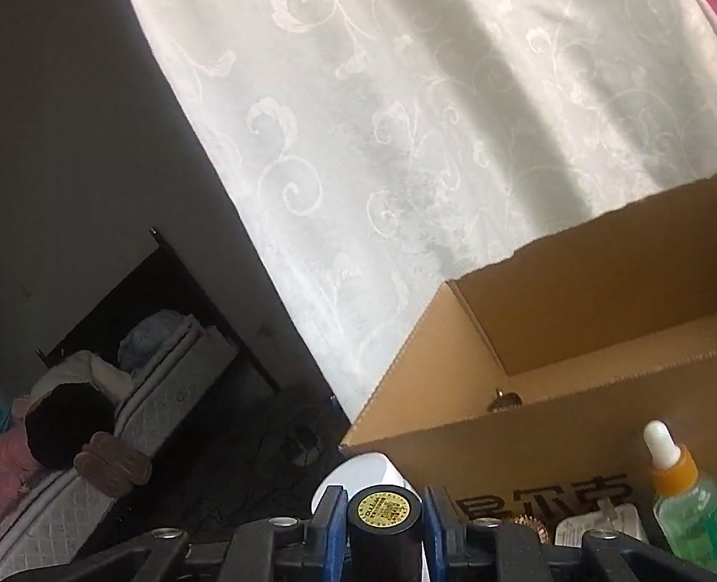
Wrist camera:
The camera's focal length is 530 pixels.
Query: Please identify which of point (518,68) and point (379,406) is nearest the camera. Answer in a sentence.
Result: The nearer one is point (379,406).
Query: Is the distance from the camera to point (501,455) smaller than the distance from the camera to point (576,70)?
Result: yep
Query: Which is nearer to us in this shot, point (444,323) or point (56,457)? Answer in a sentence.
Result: I'd say point (444,323).
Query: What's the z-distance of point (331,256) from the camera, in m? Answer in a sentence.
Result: It's roughly 0.605 m from the lens.
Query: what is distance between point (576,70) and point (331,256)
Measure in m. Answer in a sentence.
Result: That's roughly 0.703 m.
